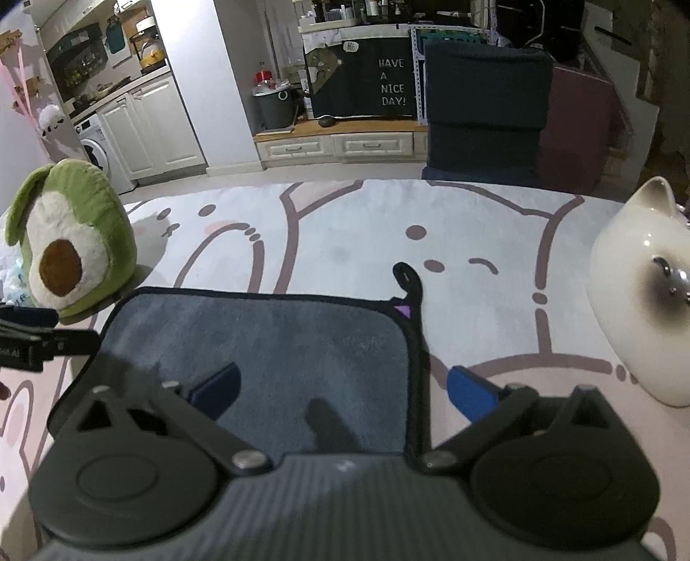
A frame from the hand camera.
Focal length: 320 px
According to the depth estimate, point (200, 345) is 23.4 cm from the camera.
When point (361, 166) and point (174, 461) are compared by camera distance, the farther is point (361, 166).
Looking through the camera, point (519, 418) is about 7.0 cm away.
